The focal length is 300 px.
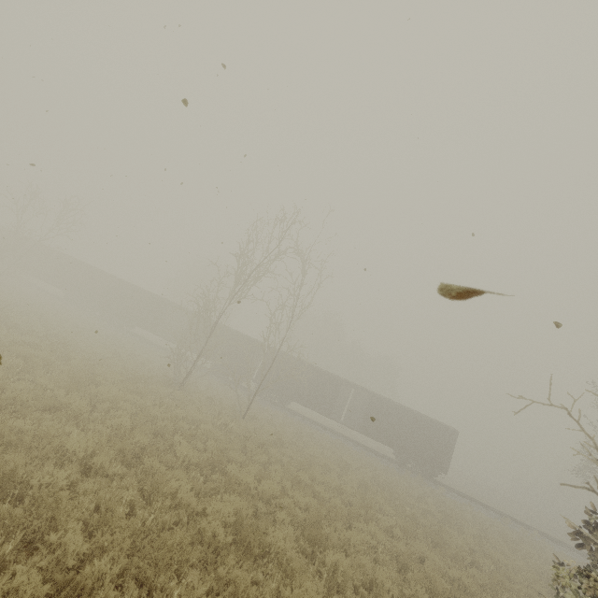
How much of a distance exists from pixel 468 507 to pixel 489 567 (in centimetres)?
1322

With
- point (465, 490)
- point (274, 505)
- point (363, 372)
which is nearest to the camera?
point (274, 505)

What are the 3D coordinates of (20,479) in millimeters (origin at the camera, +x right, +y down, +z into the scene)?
(-4391, 2846, 4707)

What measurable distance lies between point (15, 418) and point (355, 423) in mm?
28374

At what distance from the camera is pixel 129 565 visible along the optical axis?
429 cm

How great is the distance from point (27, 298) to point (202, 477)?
26.2 meters

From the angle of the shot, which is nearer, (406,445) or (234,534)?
(234,534)

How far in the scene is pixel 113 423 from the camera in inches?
332

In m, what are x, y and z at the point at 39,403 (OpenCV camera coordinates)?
(-6.59, 2.65, 7.59)

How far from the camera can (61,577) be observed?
3574mm

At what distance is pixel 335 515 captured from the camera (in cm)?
895

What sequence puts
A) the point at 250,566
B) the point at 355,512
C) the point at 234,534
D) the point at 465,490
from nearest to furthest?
the point at 250,566, the point at 234,534, the point at 355,512, the point at 465,490

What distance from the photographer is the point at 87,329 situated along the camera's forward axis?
2338cm

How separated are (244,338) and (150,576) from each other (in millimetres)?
26026

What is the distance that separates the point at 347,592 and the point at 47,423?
7.48m

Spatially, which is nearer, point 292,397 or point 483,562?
point 483,562

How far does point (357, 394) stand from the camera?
3081 centimetres

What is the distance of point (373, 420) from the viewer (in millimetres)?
4031

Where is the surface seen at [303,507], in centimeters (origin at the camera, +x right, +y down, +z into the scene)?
(12, 578, 828)

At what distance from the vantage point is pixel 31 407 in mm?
7199

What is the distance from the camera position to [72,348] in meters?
15.3

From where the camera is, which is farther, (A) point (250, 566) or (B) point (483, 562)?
(B) point (483, 562)
